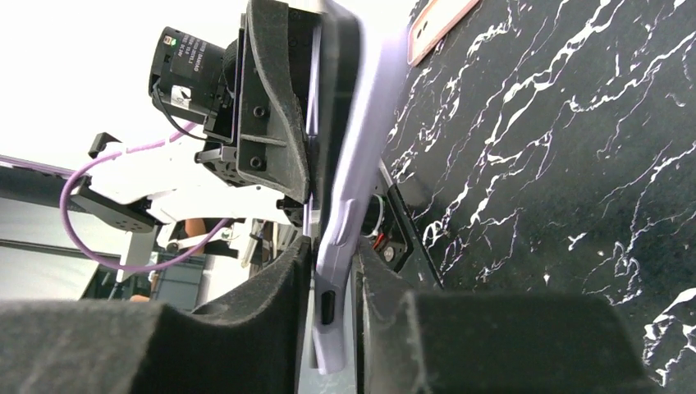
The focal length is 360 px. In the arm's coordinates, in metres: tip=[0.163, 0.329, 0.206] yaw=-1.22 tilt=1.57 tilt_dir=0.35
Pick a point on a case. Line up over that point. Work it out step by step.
Case: at (351, 198)
Going straight down, the gripper lands at: (621, 311)
Error right in the picture ≈ 0.032 m (measured in the arm's xy plane; from this camera angle, the point appears left of the landing spot)
Error up in the picture ≈ -0.002 m
Picture right, in the arm's axes = (cos(yaw), sin(yaw)) = (cos(-1.22), sin(-1.22)) = (0.344, -0.939)
Picture up, in the arm's axes = (-sin(yaw), cos(yaw)) = (0.939, 0.344)
Move = error right · picture right + error up · picture up = 0.032 · (0.344, -0.939) + (-0.002) · (0.939, 0.344) = (0.009, -0.031) m
Target = tip + move = (0.163, 0.329) + (0.009, -0.031) = (0.172, 0.298) m
Length of the move = √(0.009² + (-0.031)²) = 0.032 m
Lined up before moving (within 0.02 m)? 0.032 ≥ 0.02, so no
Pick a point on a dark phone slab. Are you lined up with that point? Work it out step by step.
Dark phone slab: at (361, 156)
Going straight down, the gripper lands at: (621, 311)
Error right in the picture ≈ 0.047 m (measured in the arm's xy plane; from this camera angle, the point appears left of the landing spot)
Error up in the picture ≈ 0.003 m
Picture right, in the arm's axes = (cos(yaw), sin(yaw)) = (cos(-1.22), sin(-1.22)) = (0.344, -0.939)
Picture up, in the arm's axes = (-sin(yaw), cos(yaw)) = (0.939, 0.344)
Move = error right · picture right + error up · picture up = 0.047 · (0.344, -0.939) + 0.003 · (0.939, 0.344) = (0.019, -0.043) m
Target = tip + move = (0.163, 0.329) + (0.019, -0.043) = (0.182, 0.286) m
Length of the move = √(0.019² + (-0.043)²) = 0.047 m
Lined up (within 0.02 m)? 0.047 ≥ 0.02, so no
